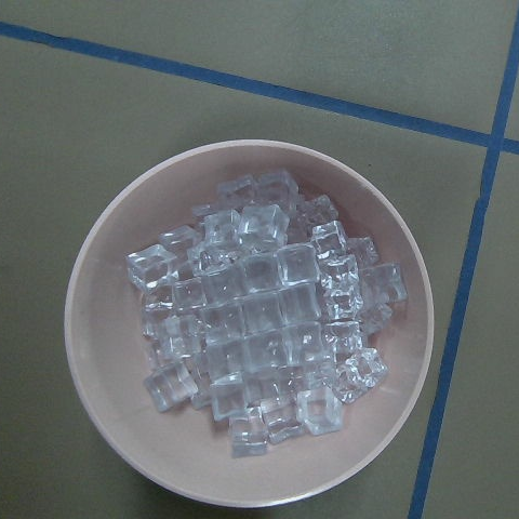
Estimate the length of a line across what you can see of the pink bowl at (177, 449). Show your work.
True size ≈ 20.1 cm
Edge pixels: (65, 323), (433, 323)
Size in the image = 433 − 65 = 368 px
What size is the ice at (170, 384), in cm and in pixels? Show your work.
True size ≈ 2.7 cm
Edge pixels: (151, 396), (190, 374)
Size in the image = √((190 − 151)² + (396 − 374)²) = 45 px
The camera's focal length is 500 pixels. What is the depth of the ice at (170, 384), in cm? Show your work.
Depth = focal length × true size / size in the image = 500 × 2.7 / 45 = 30.0 cm
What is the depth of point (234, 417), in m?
0.319
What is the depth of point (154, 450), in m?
0.290
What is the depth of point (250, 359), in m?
0.315
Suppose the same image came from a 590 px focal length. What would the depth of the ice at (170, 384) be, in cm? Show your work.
Depth = focal length × true size / size in the image = 590 × 2.7 / 45 = 35.4 cm
